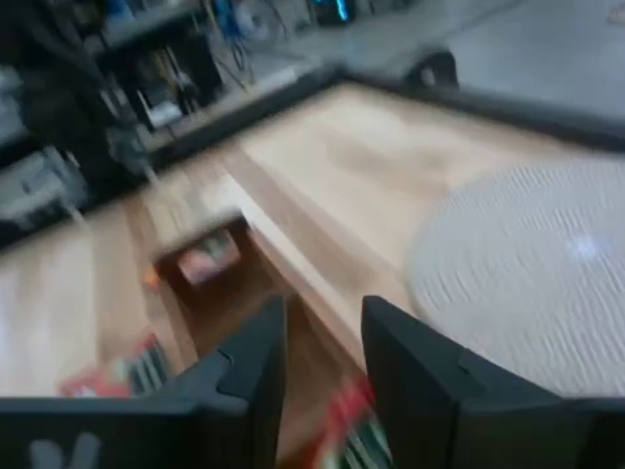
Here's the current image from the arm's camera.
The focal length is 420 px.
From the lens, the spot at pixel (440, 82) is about 0.52 meters away.
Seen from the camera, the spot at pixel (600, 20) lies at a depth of 2.77 meters.
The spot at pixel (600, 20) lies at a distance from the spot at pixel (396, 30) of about 1.65 meters.
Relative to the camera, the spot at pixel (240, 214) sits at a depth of 0.29 meters.
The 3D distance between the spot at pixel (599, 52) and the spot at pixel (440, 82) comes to 2.54 meters.
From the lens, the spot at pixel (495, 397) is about 0.06 meters away.
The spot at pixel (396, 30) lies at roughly 3.94 meters from the camera.
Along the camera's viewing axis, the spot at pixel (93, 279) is 0.40 meters out.
